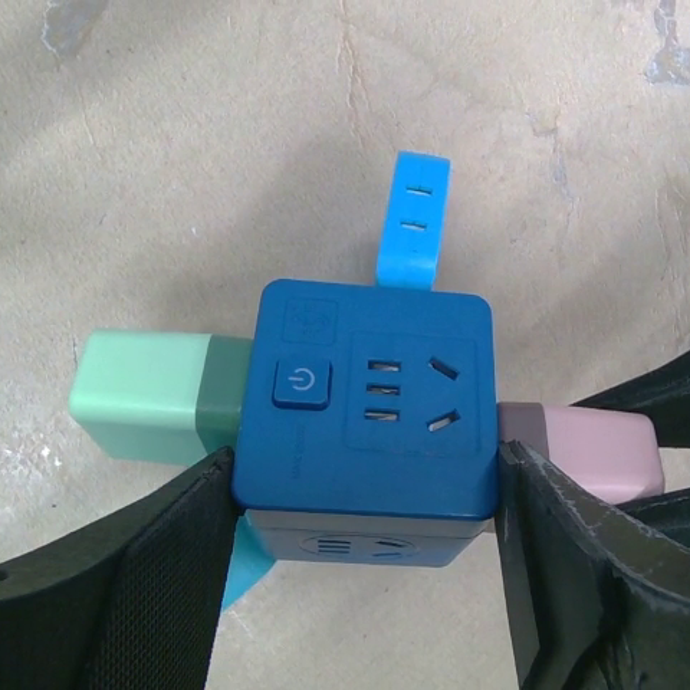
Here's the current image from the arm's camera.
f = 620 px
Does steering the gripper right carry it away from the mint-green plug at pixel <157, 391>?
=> Yes.
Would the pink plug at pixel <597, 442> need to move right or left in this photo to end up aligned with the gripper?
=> Left.
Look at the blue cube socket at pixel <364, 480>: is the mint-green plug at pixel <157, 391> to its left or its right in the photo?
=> Left.
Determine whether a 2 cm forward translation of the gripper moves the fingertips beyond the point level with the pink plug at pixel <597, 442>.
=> Yes.
